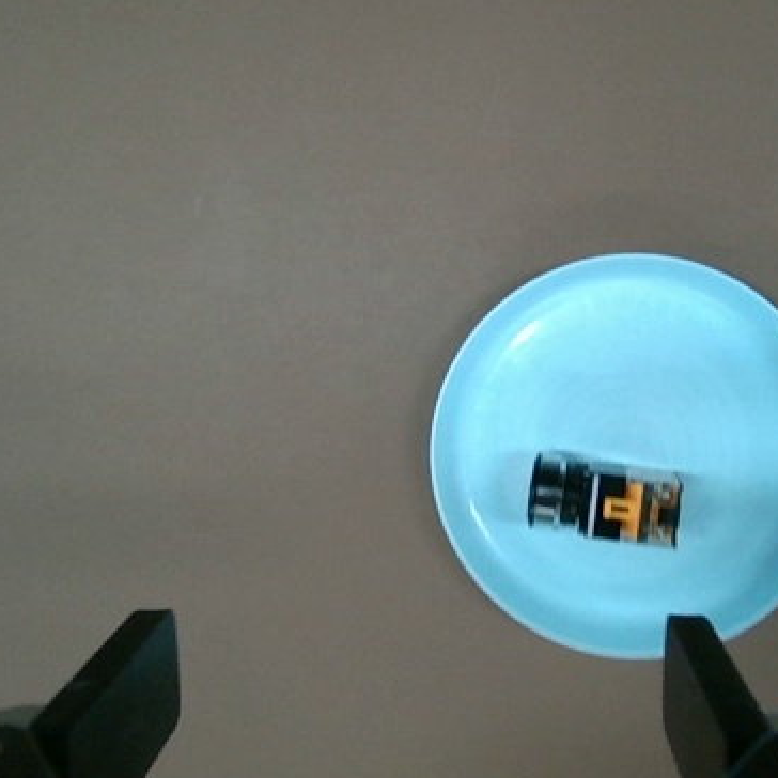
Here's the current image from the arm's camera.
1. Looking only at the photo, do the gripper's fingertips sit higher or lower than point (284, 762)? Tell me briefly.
The gripper's fingertips are higher in the photo.
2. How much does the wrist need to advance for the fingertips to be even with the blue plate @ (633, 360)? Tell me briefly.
About 9.1 inches, forward only.
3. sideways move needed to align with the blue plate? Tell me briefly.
Maybe 3.4 inches right.
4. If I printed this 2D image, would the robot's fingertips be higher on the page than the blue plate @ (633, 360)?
No.
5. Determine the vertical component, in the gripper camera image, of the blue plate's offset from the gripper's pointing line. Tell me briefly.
Approximately 1.4 inches up.
